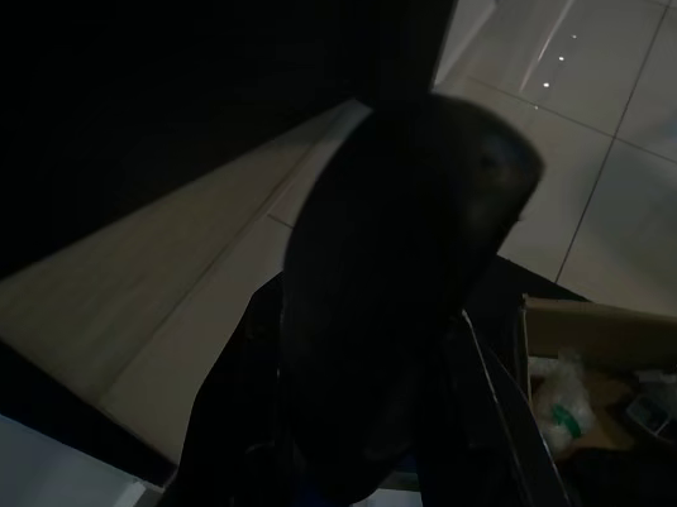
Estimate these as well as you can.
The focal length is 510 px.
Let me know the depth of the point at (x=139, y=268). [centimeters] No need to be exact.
Roughly 79cm.

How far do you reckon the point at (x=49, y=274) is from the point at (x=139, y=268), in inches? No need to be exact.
approx 6in

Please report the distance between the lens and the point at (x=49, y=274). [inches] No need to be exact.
I'd estimate 31in.

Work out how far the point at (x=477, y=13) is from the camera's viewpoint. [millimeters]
917mm.

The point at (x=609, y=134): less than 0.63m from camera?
no

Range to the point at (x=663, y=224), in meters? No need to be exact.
Estimated at 0.87m.

